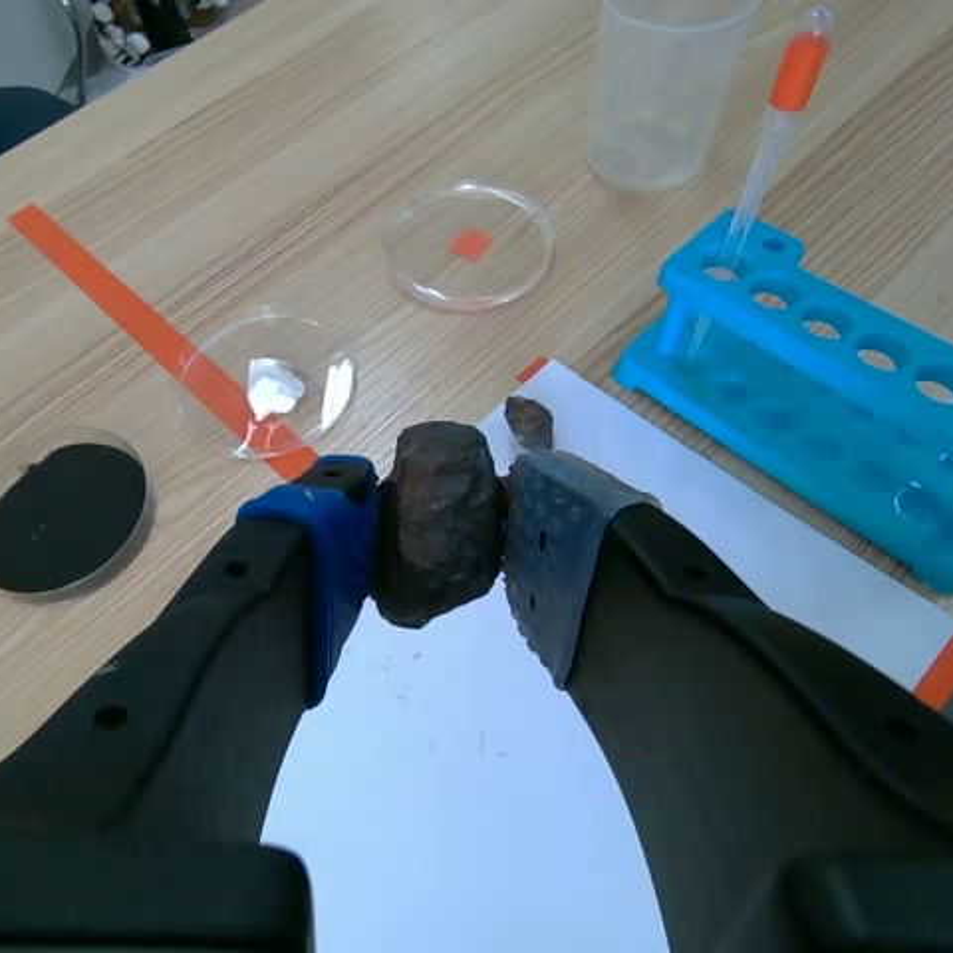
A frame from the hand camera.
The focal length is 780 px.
The width of the dark mineral at <441, 491> is 0.020 m.
The range from the camera to the stone at <531, 421> is 0.340 m.
